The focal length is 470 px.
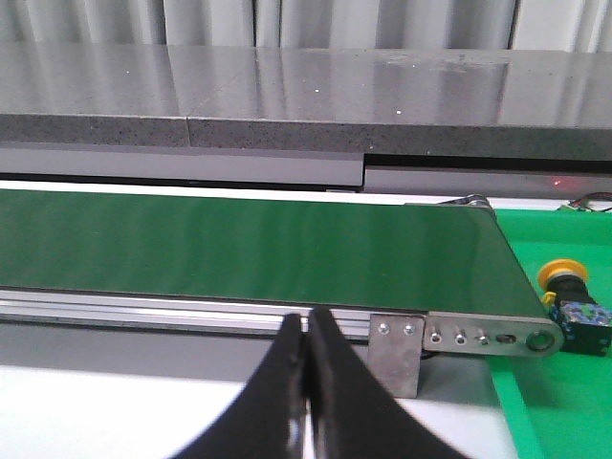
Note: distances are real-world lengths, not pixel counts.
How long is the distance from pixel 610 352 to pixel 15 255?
0.449m

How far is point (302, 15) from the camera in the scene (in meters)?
1.193

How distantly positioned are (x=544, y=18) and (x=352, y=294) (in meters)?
1.071

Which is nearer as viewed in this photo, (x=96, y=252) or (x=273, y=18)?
(x=96, y=252)

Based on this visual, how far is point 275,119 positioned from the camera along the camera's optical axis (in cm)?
58.2

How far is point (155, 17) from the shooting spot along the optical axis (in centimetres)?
122.8

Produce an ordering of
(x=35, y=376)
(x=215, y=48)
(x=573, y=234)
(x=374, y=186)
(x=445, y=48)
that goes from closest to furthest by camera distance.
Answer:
(x=35, y=376)
(x=573, y=234)
(x=374, y=186)
(x=215, y=48)
(x=445, y=48)

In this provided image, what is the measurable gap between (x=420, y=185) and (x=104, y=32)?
101.6 cm

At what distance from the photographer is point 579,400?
315 mm

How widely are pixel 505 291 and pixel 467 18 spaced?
41.66 inches

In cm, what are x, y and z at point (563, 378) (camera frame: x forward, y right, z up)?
(33.3, 18.3, -11.2)

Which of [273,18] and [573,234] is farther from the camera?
[273,18]

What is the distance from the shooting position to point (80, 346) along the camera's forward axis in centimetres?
36.6

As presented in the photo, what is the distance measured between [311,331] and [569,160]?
58.0 centimetres

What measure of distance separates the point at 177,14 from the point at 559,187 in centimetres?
101.3

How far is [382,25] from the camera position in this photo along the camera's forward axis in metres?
1.196

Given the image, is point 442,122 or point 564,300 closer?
point 564,300

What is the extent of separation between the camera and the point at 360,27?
119.9cm

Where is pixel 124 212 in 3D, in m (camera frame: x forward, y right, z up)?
(0.412, -0.155, 0.005)

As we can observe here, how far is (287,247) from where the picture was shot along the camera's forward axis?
36.0 centimetres

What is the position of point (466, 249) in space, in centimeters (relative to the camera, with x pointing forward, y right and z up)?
(35.8, 12.3, -2.3)

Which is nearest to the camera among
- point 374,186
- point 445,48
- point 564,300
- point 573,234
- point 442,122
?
point 564,300

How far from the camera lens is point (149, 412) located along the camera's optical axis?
313mm
